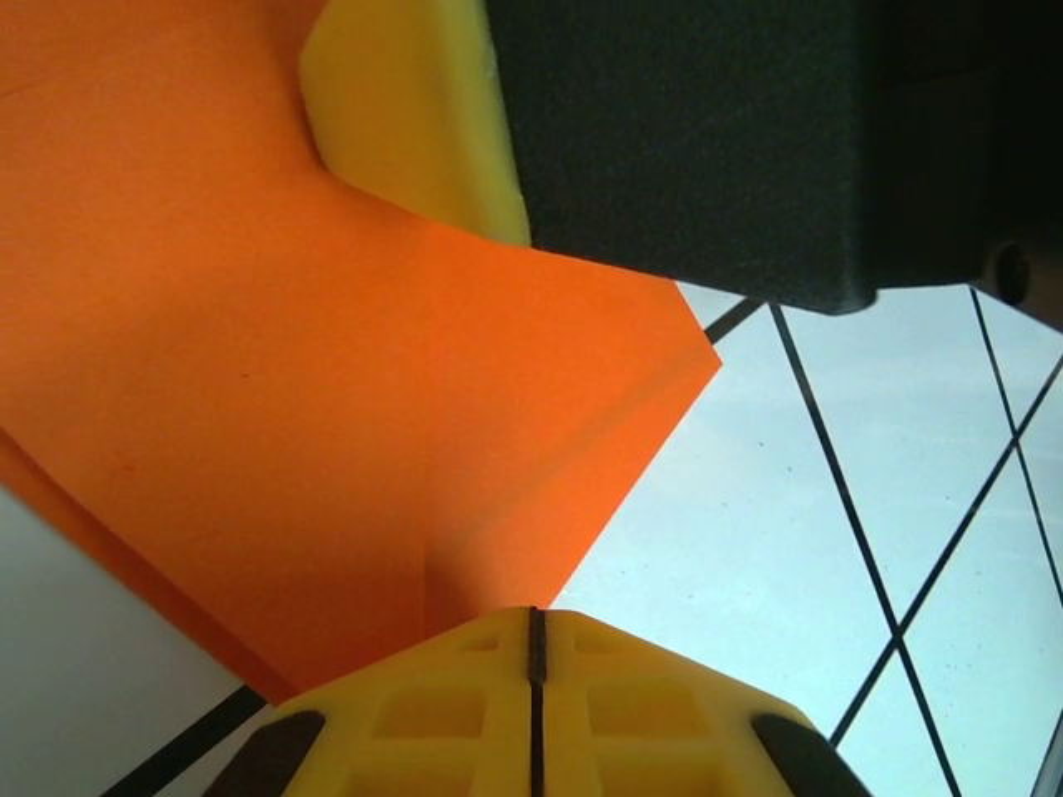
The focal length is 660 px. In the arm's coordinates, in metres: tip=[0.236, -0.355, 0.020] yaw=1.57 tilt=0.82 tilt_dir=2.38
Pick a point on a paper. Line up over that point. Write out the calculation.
Paper: pixel (333, 366)
Spot straight below the gripper: (495, 626)
Error right in the image ≈ -0.027 m
Error up in the image ≈ 0.039 m
Image right, in the arm's axes = (cos(yaw), sin(yaw)) = (cos(1.57), sin(1.57)) = (0.001, 1.000)
Image up, in the arm's axes = (-sin(yaw), cos(yaw)) = (-1.000, 0.001)
Move = error right × image right + error up × image up = -0.027 × (0.001, 1.000) + 0.039 × (-1.000, 0.001) = (-0.039, -0.027) m
New position = tip + move = (0.236, -0.355) + (-0.039, -0.027) = (0.197, -0.382) m
Distance to move = √((-0.039)² + (-0.027)²) = 0.047 m
Lined up already (within 0.02 m)? 0.047 ≥ 0.02, so no
